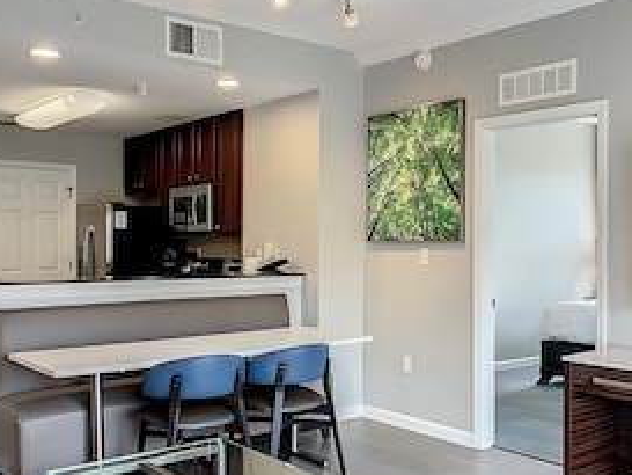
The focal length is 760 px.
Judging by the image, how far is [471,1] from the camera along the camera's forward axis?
175 inches

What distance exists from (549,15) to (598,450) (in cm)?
247

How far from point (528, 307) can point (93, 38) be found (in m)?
5.13

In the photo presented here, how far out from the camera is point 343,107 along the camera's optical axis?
559 centimetres

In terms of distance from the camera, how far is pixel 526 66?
4.58 m

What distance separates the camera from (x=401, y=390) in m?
5.36

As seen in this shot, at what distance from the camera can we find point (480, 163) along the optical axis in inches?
191

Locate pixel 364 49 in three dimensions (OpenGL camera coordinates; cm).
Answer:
(36, 133, -553)

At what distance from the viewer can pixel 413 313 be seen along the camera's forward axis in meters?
5.29

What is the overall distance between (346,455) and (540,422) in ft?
5.36

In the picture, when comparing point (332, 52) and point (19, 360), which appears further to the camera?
point (332, 52)

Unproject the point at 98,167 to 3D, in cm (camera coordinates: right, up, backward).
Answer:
(-234, 74, -846)

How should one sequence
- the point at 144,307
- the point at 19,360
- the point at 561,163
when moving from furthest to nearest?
the point at 561,163 → the point at 144,307 → the point at 19,360

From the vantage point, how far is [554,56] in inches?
174

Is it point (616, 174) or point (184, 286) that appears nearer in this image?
point (616, 174)

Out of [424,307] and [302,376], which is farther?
[424,307]

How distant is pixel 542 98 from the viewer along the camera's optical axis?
4.47 m

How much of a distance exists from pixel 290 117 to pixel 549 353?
10.8ft

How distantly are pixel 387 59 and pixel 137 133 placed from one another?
3.47 m

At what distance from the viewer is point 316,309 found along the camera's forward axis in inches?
215

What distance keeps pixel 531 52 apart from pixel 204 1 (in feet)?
6.35

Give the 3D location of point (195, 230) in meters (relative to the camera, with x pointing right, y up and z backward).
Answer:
(-1.08, 0.05, -6.99)

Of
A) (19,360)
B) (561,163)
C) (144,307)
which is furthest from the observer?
(561,163)
